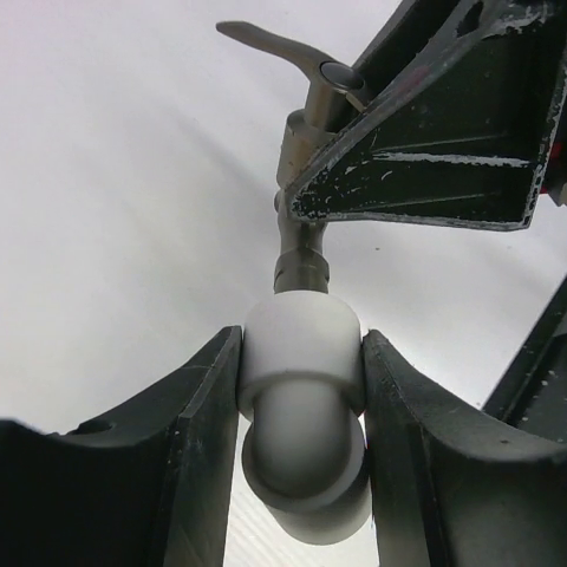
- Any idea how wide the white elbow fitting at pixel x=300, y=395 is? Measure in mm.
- ~29 mm
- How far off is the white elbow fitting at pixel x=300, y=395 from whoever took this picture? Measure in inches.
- ~4.7 in
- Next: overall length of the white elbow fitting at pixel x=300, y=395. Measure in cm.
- ~7.0 cm
